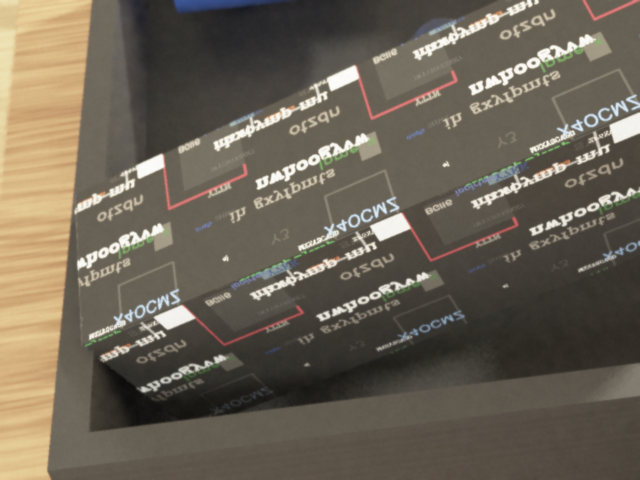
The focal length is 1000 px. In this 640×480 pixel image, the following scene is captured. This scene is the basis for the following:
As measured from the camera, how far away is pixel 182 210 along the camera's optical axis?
324 millimetres

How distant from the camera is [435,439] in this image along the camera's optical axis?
294 millimetres

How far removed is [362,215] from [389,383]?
11.2 cm

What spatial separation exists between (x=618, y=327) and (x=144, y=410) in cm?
18.8

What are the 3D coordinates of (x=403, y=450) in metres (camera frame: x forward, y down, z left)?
(0.296, 0.062, -0.025)

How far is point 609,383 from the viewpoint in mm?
293

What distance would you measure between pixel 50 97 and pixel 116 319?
254mm

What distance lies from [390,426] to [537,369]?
11.7 cm

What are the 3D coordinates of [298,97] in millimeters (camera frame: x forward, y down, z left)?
(330, -47, 7)

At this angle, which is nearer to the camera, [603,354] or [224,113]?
[603,354]

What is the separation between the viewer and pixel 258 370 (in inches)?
13.40

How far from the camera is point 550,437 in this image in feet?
0.984

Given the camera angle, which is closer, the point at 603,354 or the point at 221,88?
the point at 603,354

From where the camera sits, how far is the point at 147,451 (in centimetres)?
28.6

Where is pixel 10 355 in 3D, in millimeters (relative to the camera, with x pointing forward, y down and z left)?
(410, 47, 126)

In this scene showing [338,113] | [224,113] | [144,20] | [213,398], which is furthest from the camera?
[144,20]

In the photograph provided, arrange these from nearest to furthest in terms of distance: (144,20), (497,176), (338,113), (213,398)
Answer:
(497,176) → (338,113) → (213,398) → (144,20)

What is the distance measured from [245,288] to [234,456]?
50 mm

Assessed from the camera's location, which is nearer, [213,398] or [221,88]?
[213,398]

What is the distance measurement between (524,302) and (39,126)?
10.36 inches

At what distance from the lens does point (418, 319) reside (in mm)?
334

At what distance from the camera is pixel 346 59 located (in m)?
0.531

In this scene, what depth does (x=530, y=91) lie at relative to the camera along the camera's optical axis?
0.292 metres
